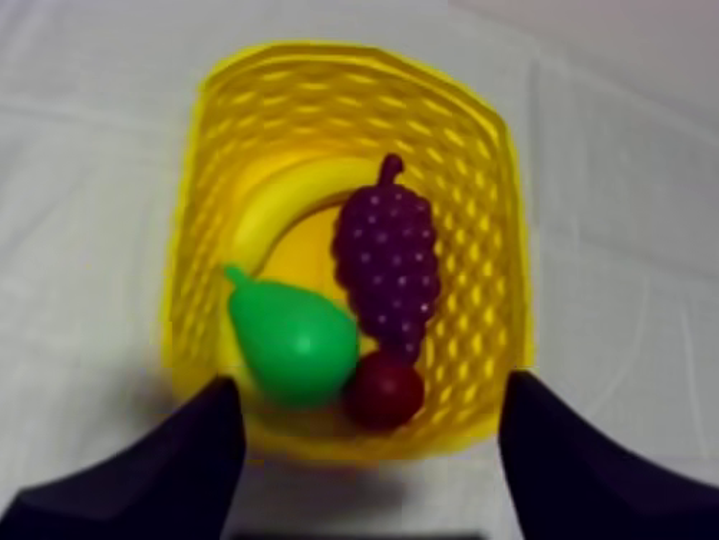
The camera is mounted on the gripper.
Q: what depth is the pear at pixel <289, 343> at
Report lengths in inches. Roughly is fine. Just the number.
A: 10
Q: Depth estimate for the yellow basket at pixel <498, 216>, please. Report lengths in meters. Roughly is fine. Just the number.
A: 0.31
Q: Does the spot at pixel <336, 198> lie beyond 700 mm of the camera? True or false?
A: false
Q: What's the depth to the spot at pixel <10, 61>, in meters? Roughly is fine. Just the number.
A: 0.34
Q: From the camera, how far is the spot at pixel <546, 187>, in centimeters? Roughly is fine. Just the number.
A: 42
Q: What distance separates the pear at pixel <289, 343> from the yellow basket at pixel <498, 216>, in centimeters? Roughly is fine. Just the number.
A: 14
